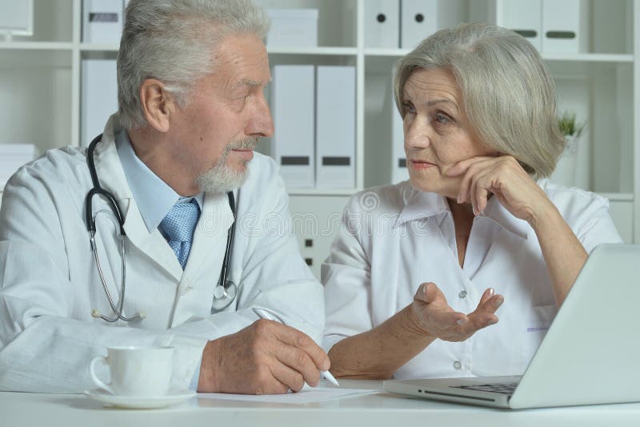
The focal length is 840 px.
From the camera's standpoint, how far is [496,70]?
158cm

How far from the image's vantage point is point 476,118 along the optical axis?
62.0 inches

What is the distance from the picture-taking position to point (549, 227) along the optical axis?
1508 millimetres

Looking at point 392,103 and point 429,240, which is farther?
point 392,103

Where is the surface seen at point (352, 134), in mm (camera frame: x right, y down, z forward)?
(99, -240, 2564)

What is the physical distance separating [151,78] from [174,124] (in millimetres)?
93

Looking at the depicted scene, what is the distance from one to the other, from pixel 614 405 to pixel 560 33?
192cm

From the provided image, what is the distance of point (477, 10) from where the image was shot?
286 cm

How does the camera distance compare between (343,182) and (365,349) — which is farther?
(343,182)

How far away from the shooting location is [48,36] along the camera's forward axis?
2.81 m

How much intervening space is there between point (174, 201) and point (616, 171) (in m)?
1.85

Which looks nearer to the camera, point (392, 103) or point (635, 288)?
point (635, 288)

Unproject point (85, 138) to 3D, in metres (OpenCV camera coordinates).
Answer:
(-0.70, -0.22, 2.51)

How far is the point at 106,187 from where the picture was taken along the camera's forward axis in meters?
1.48

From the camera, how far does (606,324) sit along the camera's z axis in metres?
0.91

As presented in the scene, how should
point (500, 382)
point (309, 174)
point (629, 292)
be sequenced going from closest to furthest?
point (629, 292) < point (500, 382) < point (309, 174)

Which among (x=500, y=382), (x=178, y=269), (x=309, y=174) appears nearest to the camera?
(x=500, y=382)

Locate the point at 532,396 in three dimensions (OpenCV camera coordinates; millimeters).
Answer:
(237, 204, 935)

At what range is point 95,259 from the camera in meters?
1.41

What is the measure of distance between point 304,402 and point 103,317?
18.8 inches

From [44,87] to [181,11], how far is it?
149 centimetres

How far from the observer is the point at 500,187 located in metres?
1.54

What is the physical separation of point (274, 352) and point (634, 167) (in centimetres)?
189
